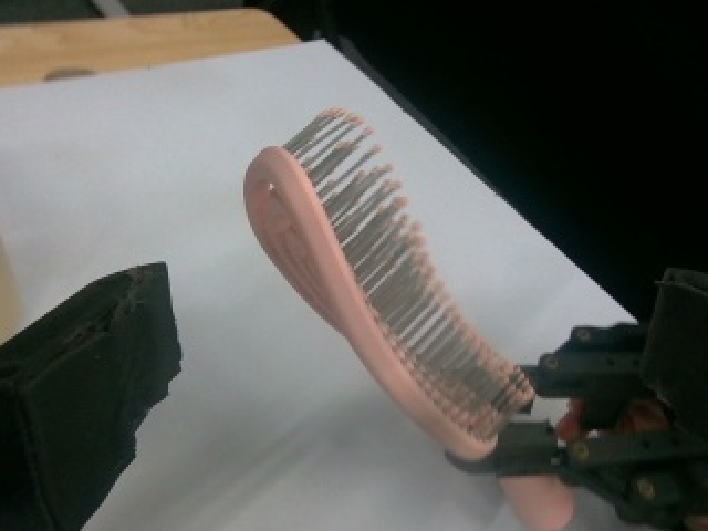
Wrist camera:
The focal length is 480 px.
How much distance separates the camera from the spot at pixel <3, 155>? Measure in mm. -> 296 mm
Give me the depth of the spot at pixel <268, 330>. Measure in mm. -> 286 mm
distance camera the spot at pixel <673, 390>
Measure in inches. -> 3.2 in
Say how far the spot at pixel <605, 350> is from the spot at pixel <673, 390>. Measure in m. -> 0.136 m
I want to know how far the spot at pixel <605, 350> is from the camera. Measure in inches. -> 8.1 in
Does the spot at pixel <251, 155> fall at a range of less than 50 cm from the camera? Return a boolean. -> true
